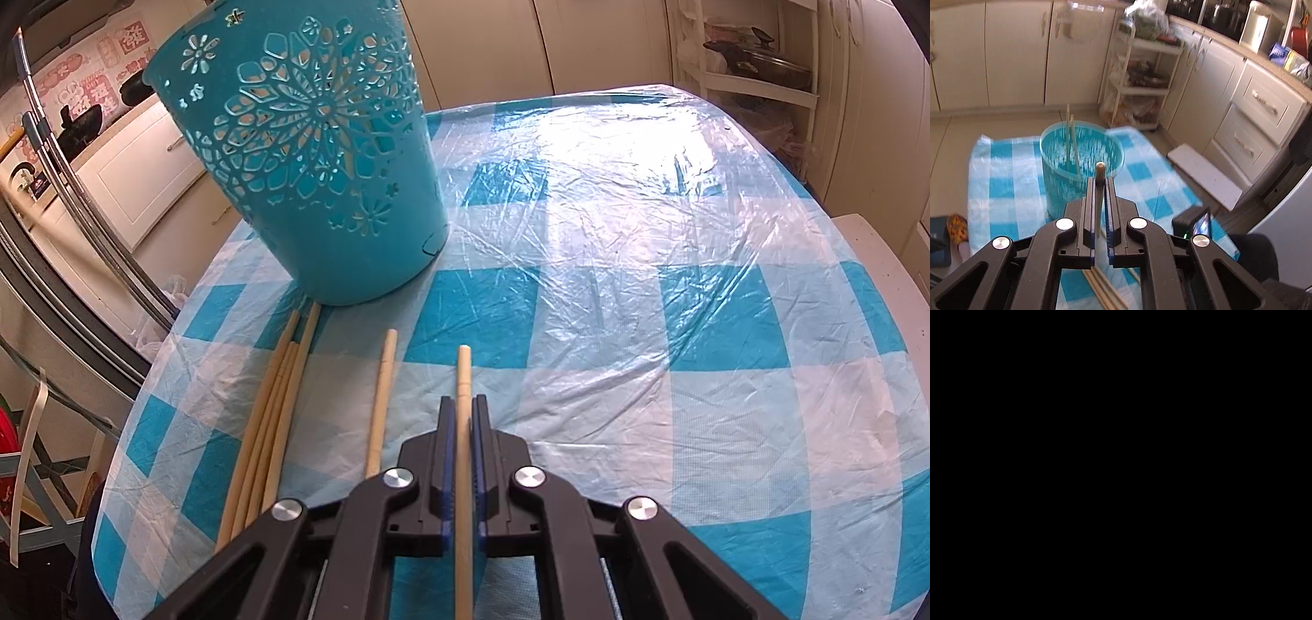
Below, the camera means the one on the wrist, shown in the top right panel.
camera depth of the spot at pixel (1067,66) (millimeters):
1105
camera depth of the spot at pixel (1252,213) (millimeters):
1104
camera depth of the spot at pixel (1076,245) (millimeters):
74
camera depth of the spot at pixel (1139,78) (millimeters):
1098
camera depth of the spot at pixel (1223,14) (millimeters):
908
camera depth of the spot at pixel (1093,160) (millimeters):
380
